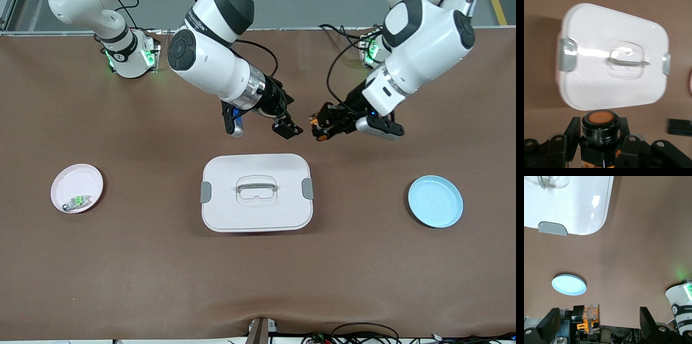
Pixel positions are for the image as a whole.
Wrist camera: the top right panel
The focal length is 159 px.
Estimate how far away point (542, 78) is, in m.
0.44
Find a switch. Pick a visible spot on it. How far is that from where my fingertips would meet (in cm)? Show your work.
Where the fingertips would meet: at (599, 131), depth ~ 16.4 cm
Switch: at (601, 119), depth ~ 13.7 cm
Forward = object depth - fingertip depth = 13.7 - 16.4 = -2.7 cm
Right of the fingertips ~ 0.3 cm
Down from the fingertips ~ -2.0 cm
Straight-line distance = sqrt(forward**2 + right**2 + down**2) = sqrt((-2.7)**2 + 0.3**2 + (-2.0)**2) = 3.4 cm
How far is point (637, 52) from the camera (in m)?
0.42
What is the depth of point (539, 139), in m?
0.44
